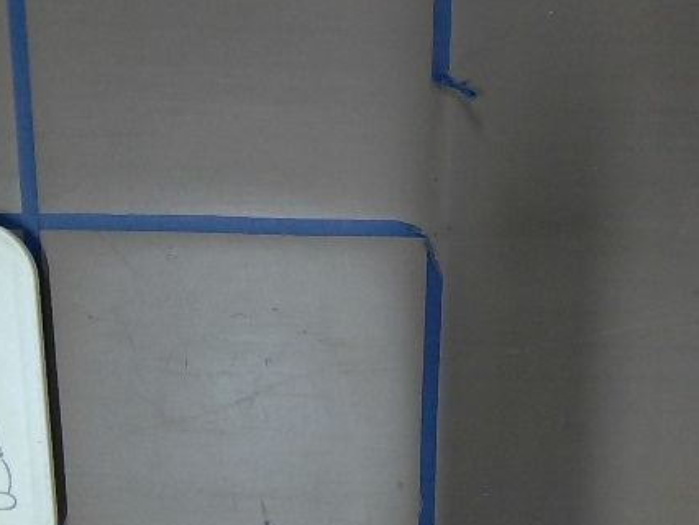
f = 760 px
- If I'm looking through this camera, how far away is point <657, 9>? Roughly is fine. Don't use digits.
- four hundred twenty-four millimetres
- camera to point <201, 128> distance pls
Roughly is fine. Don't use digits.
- four hundred fifty-six millimetres
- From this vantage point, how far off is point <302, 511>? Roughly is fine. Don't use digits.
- four hundred eighty-five millimetres
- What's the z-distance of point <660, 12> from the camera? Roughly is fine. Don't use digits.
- four hundred twenty-four millimetres
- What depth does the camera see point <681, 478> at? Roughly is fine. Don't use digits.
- four hundred sixty-one millimetres
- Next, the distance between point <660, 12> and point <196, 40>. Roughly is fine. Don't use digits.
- two hundred sixty-three millimetres
